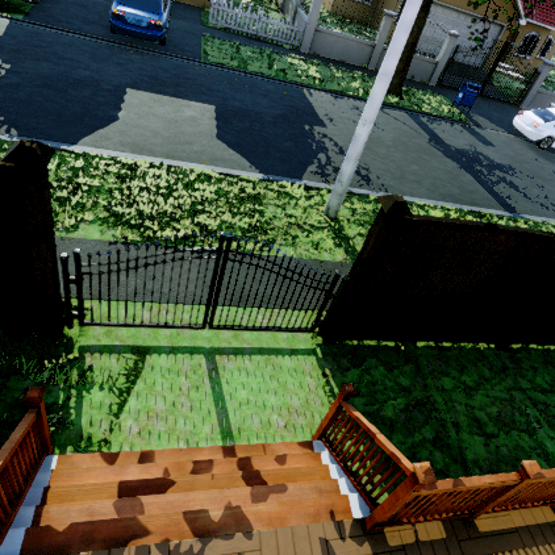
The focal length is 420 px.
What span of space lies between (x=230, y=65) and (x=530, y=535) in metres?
15.1

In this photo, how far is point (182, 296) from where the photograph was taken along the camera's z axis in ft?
21.2

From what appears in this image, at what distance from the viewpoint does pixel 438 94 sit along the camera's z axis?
62.4ft

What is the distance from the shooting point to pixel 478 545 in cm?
399

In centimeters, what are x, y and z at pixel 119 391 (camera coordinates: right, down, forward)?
(-183, 130, 515)

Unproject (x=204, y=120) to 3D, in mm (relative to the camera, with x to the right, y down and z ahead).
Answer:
(-1916, -4218, 11124)

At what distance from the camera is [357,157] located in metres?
8.03

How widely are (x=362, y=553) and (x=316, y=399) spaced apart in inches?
81.8

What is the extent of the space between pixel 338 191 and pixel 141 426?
5.76 m

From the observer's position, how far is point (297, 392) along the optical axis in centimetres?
567

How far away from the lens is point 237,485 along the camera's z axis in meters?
4.24

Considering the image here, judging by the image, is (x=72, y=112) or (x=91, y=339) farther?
(x=72, y=112)

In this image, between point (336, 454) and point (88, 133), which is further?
point (88, 133)

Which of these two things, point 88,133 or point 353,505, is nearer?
point 353,505

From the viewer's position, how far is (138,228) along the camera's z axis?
7293 mm

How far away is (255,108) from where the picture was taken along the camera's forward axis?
12.6 m

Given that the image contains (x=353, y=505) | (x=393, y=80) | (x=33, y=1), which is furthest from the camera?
(x=393, y=80)

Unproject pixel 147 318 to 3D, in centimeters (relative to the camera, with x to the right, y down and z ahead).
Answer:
(-177, 55, 603)

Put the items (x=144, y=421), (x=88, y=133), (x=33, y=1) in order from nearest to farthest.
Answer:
(x=144, y=421) → (x=88, y=133) → (x=33, y=1)

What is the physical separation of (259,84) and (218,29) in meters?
5.26

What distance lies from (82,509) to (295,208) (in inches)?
263

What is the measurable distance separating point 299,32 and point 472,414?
57.0ft

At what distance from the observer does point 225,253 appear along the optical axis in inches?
195
